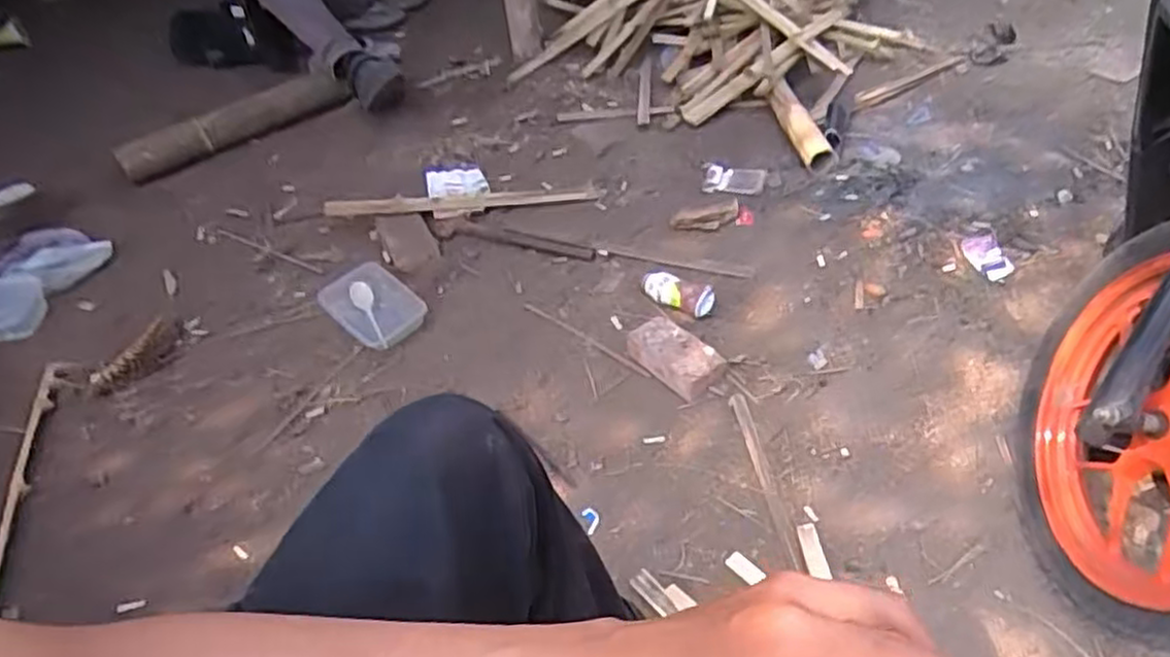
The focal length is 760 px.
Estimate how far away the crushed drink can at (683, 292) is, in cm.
129.4
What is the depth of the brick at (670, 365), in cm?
120.4
